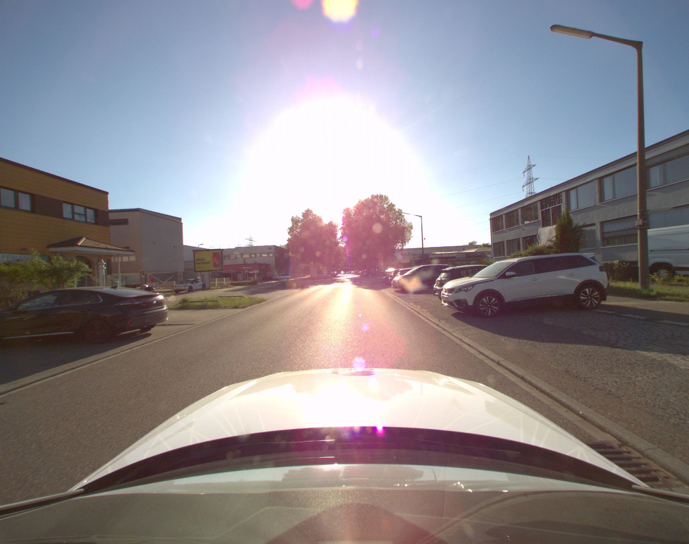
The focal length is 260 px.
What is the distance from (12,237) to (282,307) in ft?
58.0

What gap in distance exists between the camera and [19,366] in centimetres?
519

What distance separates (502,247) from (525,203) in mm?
6036

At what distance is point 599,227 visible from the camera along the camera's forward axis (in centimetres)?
1869

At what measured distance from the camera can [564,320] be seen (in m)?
6.36

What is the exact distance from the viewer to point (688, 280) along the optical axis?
11756 millimetres

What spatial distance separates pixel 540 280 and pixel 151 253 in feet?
121

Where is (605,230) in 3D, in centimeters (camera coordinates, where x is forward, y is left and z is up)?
(1838, -1825, 280)

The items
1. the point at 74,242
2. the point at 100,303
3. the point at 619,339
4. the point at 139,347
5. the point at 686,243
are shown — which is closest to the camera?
the point at 619,339

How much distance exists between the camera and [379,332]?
21.1ft

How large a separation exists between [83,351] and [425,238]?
33.5 meters

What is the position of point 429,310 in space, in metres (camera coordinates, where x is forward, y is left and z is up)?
(9.40, -2.93, -1.43)

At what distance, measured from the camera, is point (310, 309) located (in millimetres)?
10841

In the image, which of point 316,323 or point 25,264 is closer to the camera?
point 316,323

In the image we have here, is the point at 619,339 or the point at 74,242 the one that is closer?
the point at 619,339

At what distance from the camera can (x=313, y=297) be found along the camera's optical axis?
52.4 feet

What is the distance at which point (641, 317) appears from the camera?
6.12 m

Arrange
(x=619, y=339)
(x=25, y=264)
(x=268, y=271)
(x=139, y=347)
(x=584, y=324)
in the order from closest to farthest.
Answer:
(x=619, y=339) → (x=584, y=324) → (x=139, y=347) → (x=25, y=264) → (x=268, y=271)

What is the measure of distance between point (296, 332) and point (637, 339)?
691 cm

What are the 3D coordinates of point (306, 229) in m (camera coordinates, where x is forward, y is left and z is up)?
(69.65, 11.60, 10.81)

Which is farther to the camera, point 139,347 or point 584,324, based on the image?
point 139,347

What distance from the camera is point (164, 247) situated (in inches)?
1282

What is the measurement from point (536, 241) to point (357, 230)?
138 ft
